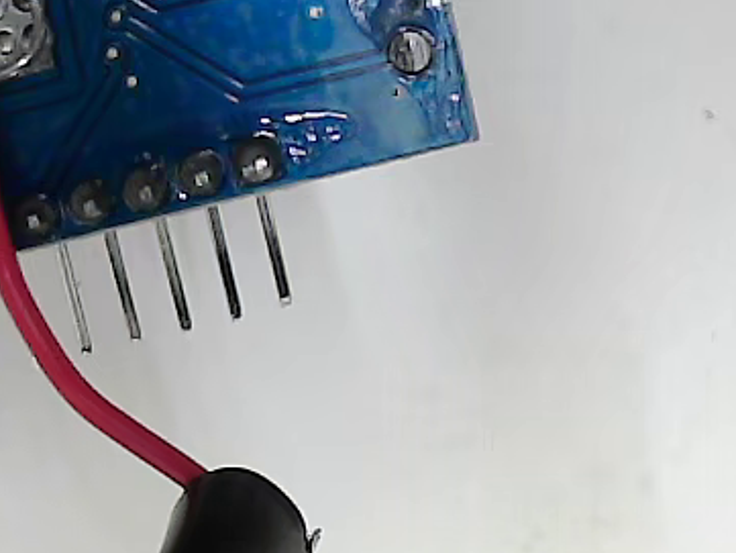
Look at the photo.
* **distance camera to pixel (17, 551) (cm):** 21.7
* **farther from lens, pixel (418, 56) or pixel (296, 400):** pixel (296, 400)
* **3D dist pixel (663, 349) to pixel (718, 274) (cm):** 1.5
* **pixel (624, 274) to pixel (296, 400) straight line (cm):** 5.5
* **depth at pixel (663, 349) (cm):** 22.3
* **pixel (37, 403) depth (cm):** 21.3
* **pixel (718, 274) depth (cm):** 22.1
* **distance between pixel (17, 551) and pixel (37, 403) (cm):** 2.6
